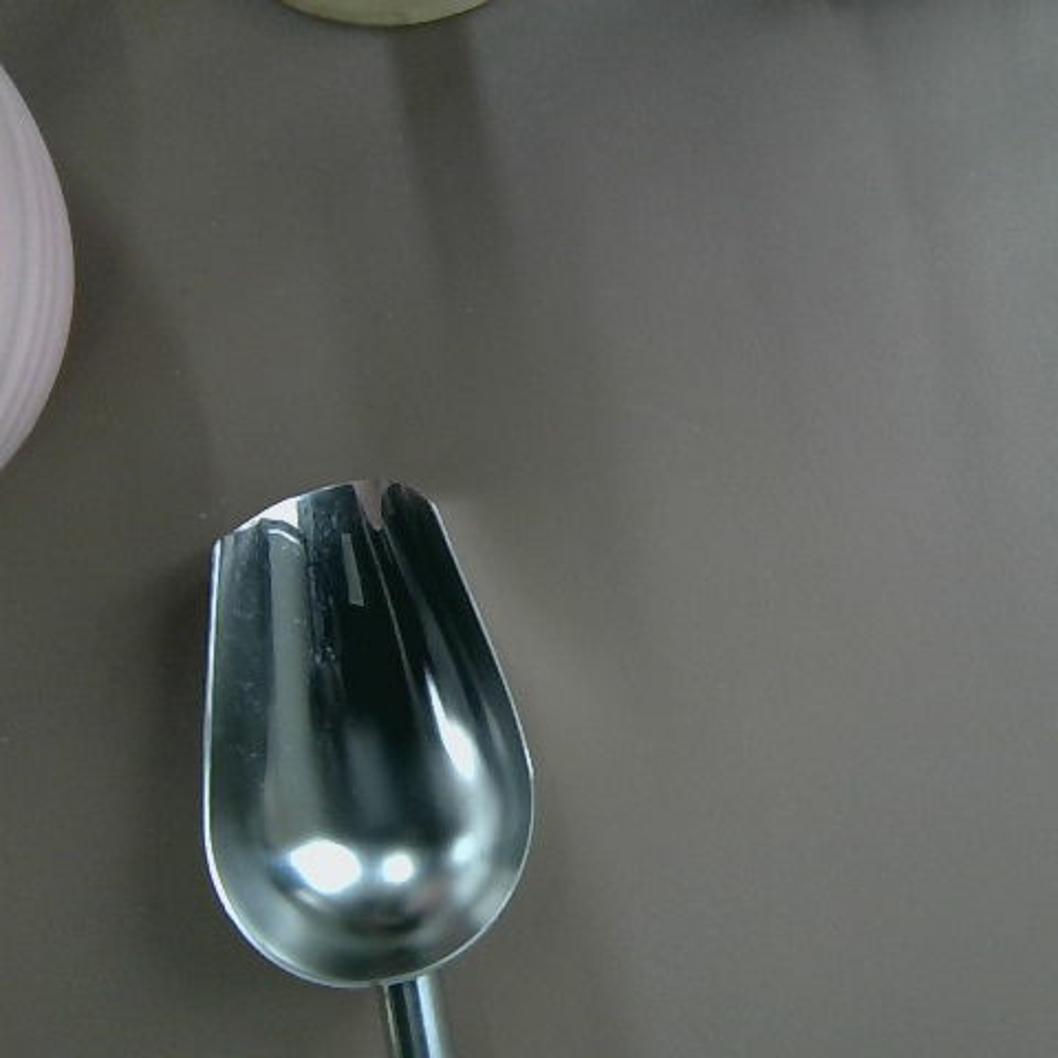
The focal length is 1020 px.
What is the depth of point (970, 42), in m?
0.329
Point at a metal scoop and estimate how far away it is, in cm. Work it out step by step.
Location: (371, 803)
Edges: (364, 983), (376, 483)
Span in the image = √((376 − 364)² + (983 − 483)²) = 500 px
Real span ≈ 14.8 cm
Depth = focal length × real span ÷ span in the image = 1020 × 14.8 ÷ 500 = 30.2 cm
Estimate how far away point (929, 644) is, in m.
0.334
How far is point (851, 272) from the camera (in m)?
0.331
